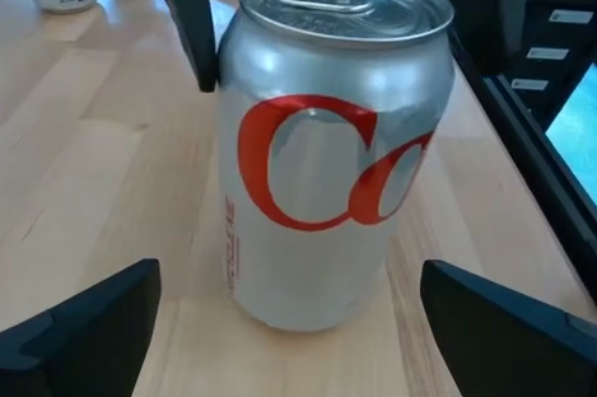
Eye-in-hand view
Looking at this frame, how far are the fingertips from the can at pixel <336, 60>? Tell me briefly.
The can at pixel <336, 60> sits 5.5 centimeters from the gripper's fingertips.

